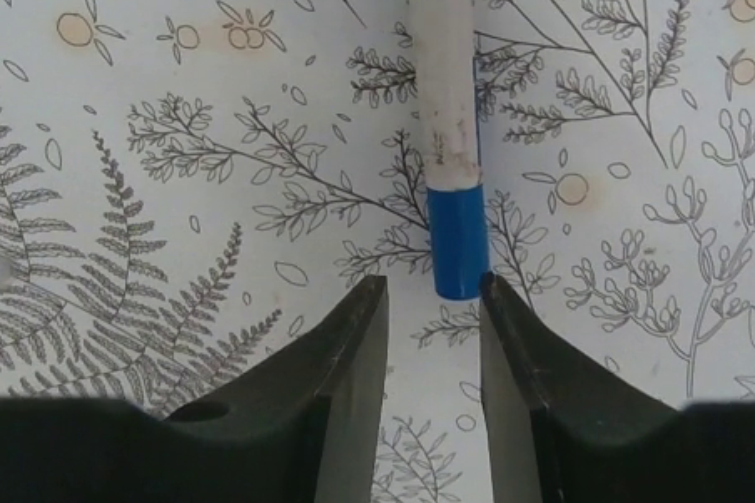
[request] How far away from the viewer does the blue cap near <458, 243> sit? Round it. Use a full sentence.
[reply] The distance from the camera to the blue cap near <458, 243> is 7 inches.
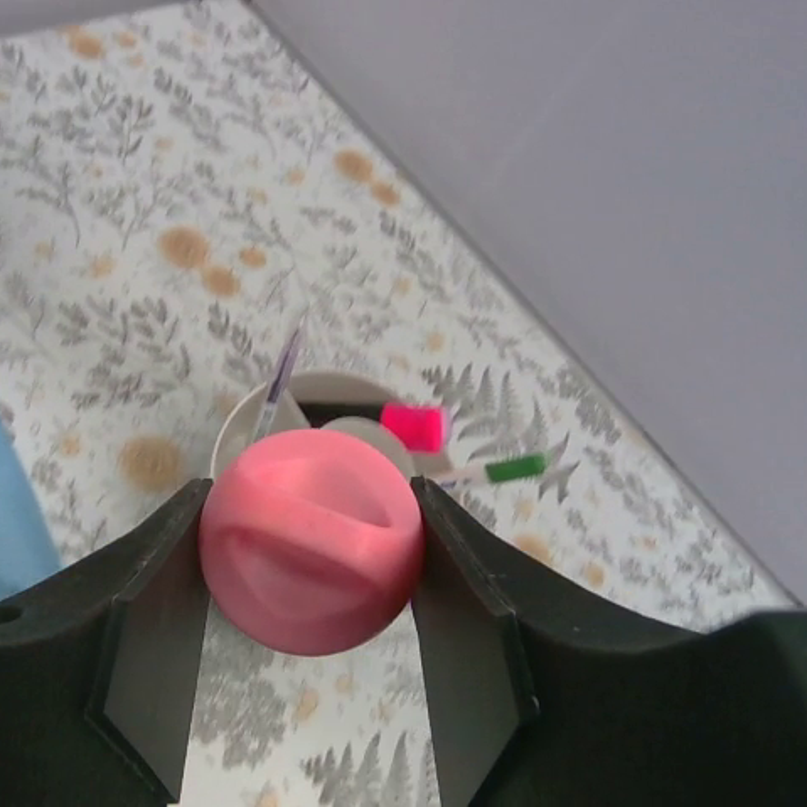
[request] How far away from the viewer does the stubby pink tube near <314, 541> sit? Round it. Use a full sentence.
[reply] The distance from the camera to the stubby pink tube near <314, 541> is 5 inches.
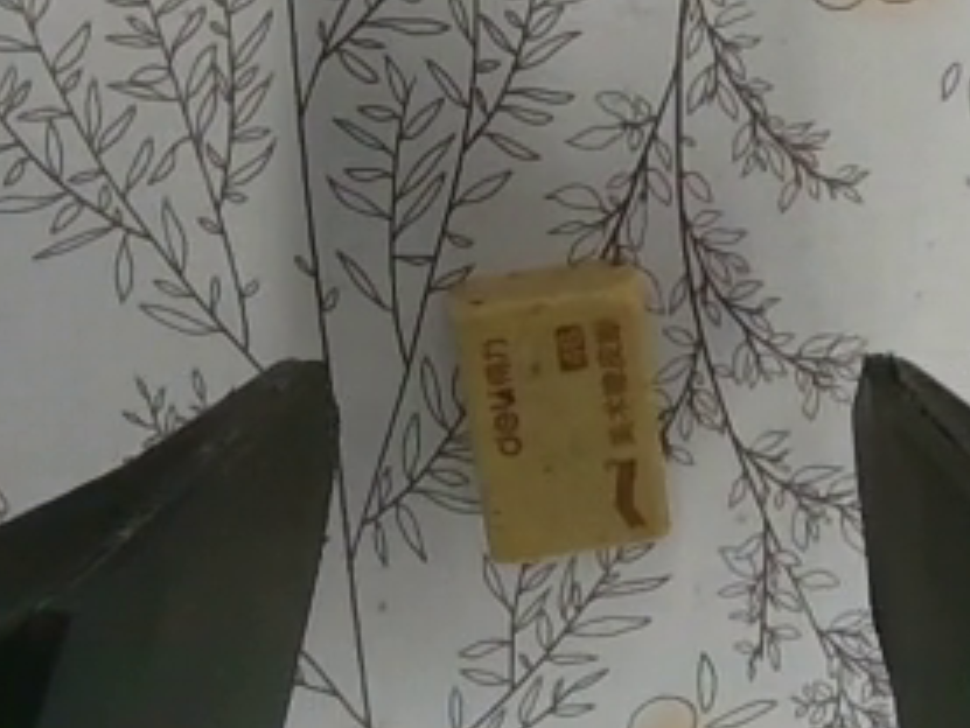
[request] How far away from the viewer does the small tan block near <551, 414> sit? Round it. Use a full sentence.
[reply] The distance from the camera to the small tan block near <551, 414> is 6 inches.
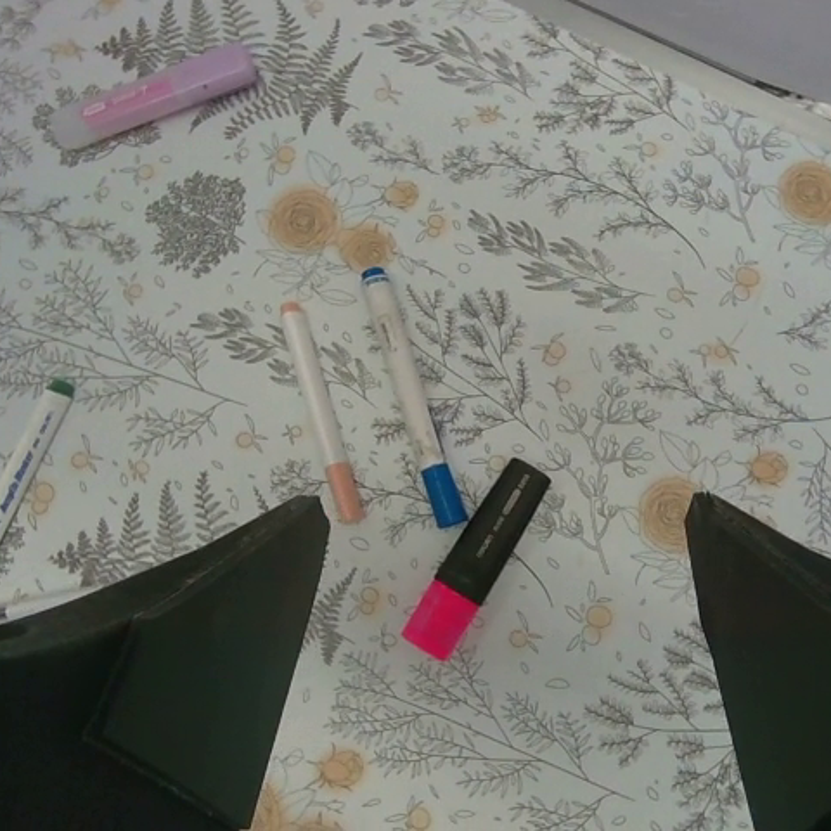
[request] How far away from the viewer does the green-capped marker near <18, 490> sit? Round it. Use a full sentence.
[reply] The distance from the camera to the green-capped marker near <18, 490> is 14 inches.
